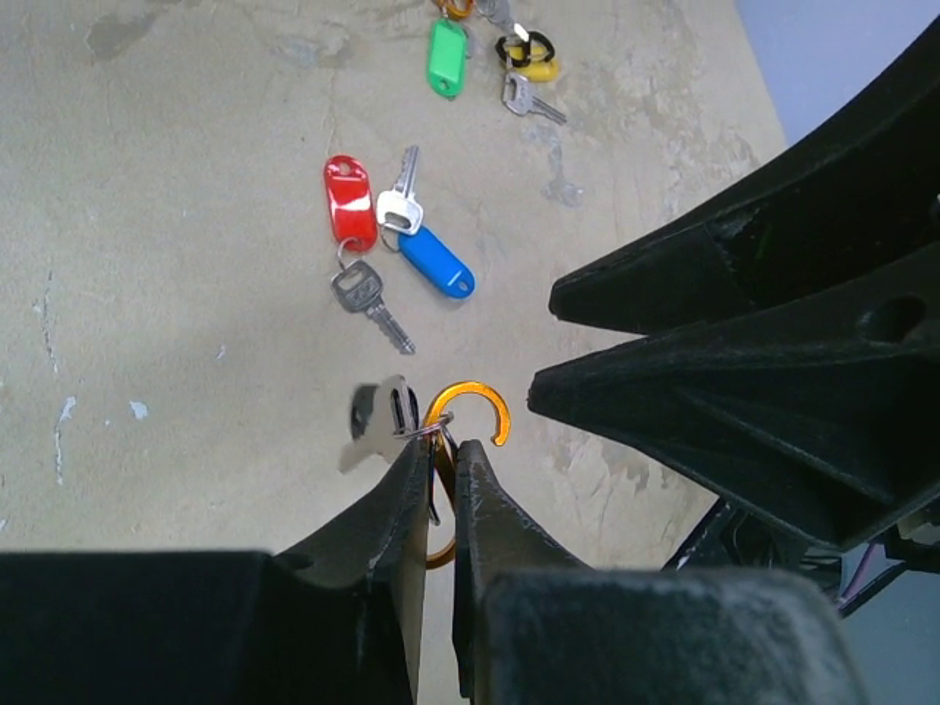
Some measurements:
Question: Compared with 0.009 m, is the red-tagged key located at 344,175 wider? (yes/no)
Answer: yes

Question: The green tag won't move. To reach it, does the silver key located at 357,285 go up or down in the image?
Answer: up

Question: I need to know whether the blue clip is narrow enough for fingers that open to 0.04 m. Is it? (yes/no)
Answer: yes

Question: To land on the silver key located at 357,285, should the red-tagged key located at 344,175 move up or down on screen?
Answer: down

Question: If the robot picked up the green tag, which way would it have to carry it in the image to reach the blue clip, down or up?
Answer: down

